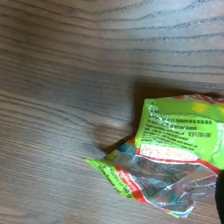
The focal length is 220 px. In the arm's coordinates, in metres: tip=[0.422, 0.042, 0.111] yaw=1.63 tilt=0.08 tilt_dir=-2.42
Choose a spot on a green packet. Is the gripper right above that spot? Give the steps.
Green packet: pixel (192, 150)
Where the gripper would land: (105, 92)
Error right in the image ≈ 0.069 m
Error up in the image ≈ -0.028 m
Image right, in the arm's axes = (cos(yaw), sin(yaw)) = (cos(1.63), sin(1.63)) = (-0.059, 0.998)
Image up, in the arm's axes = (-sin(yaw), cos(yaw)) = (-0.998, -0.059)
Move = error right * image right + error up * image up = 0.069 * (-0.059, 0.998) + (-0.028) * (-0.998, -0.059) = (0.024, 0.071) m
Target = tip + move = (0.422, 0.042) + (0.024, 0.071) = (0.446, 0.113) m
Length of the move = sqrt(0.024^2 + 0.071^2) = 0.075 m
Lined up (within 0.02 m)? 0.075 >= 0.02, so no
